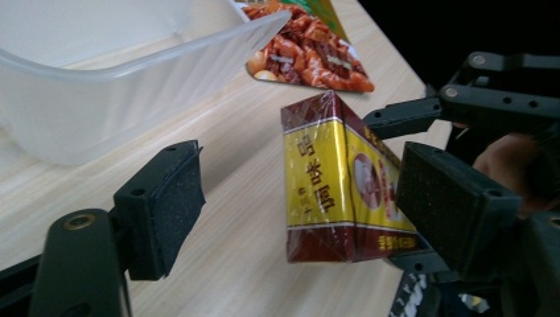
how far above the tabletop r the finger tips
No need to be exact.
about 89 mm
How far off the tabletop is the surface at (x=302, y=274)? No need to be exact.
about 0 mm
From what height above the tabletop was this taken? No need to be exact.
about 168 mm
